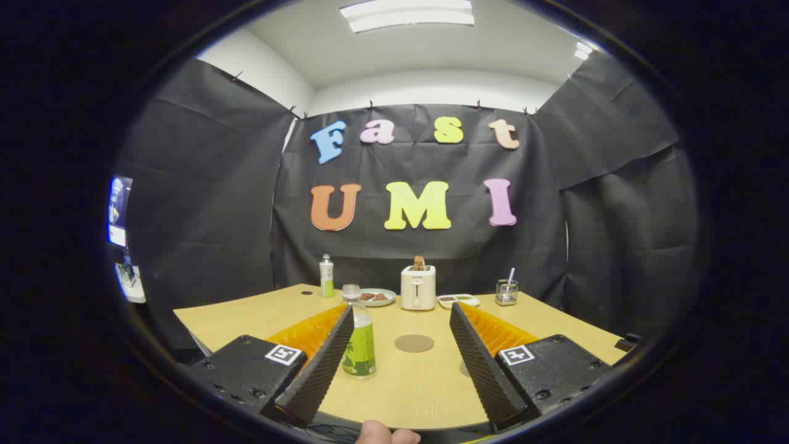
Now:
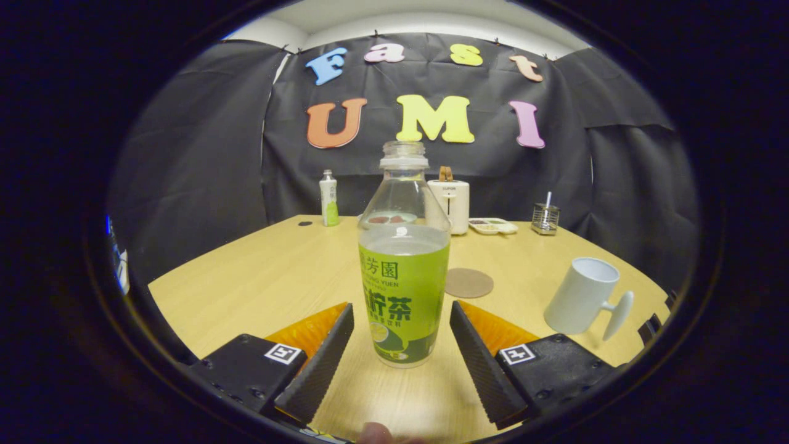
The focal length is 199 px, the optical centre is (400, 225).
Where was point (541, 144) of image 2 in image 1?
[513, 221]
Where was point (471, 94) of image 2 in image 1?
[450, 177]
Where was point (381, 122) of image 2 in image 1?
[372, 209]
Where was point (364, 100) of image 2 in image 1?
[359, 186]
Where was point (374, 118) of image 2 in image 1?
[366, 205]
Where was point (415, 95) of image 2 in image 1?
[401, 182]
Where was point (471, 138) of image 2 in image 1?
[448, 224]
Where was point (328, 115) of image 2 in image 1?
[328, 198]
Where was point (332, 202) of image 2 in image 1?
[329, 280]
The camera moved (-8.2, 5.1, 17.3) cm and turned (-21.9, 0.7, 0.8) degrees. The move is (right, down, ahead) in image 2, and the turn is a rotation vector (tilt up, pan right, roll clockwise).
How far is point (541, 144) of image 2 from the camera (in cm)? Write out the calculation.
Match in image 1: (513, 221)
Lens distortion: too large to triangulate
Depth by eye ≈ 69.0 cm
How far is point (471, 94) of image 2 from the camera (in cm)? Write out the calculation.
Match in image 1: (450, 177)
Lens distortion: too large to triangulate
Depth by eye ≈ 69.1 cm
